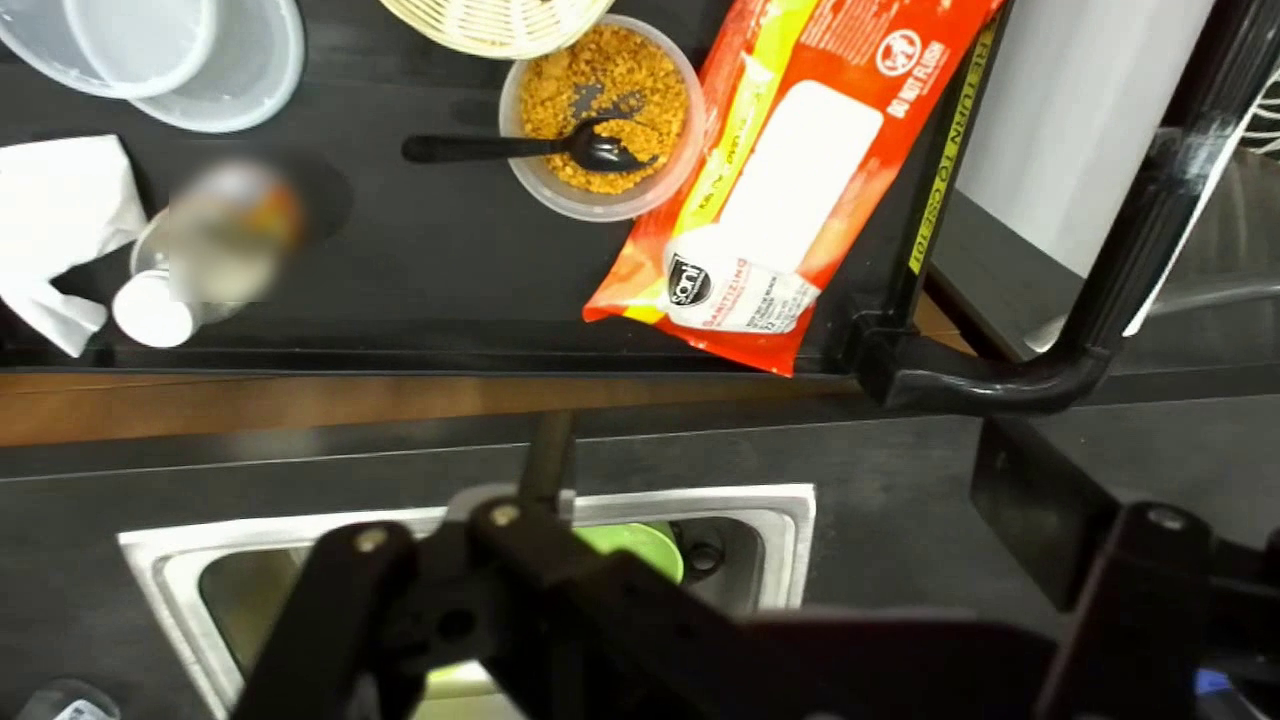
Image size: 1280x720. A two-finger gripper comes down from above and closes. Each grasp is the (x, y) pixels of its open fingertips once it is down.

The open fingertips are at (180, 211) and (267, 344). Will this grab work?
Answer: No

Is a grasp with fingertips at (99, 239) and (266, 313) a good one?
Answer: Yes

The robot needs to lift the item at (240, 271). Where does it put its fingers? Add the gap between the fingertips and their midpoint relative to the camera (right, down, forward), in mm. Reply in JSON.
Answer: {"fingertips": [[91, 252], [267, 314]], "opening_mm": 80, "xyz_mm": [-227, -37, 363]}

